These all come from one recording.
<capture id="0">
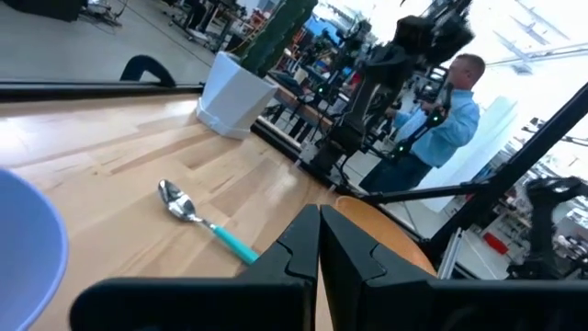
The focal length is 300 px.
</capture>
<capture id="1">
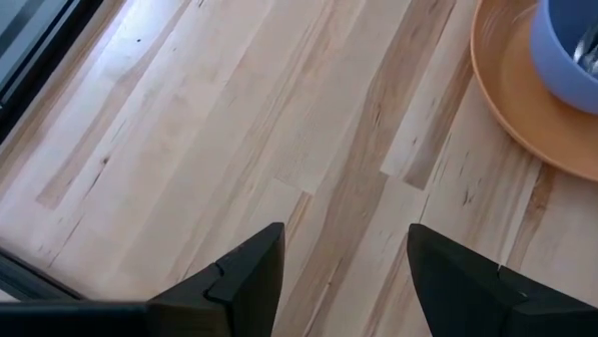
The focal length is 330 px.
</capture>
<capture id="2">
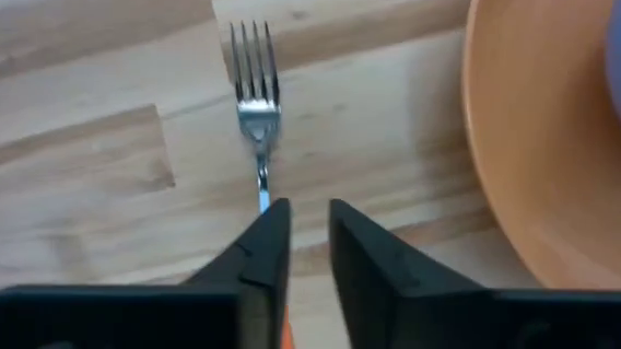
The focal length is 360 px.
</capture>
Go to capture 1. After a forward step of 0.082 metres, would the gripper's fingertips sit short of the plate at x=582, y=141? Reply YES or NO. YES.
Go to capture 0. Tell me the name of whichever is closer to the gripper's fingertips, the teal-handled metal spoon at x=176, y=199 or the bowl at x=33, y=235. The bowl.
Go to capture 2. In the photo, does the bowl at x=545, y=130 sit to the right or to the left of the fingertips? Right.
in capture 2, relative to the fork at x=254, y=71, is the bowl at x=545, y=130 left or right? Right.
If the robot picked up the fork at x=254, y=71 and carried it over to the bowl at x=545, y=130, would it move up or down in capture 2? Down.
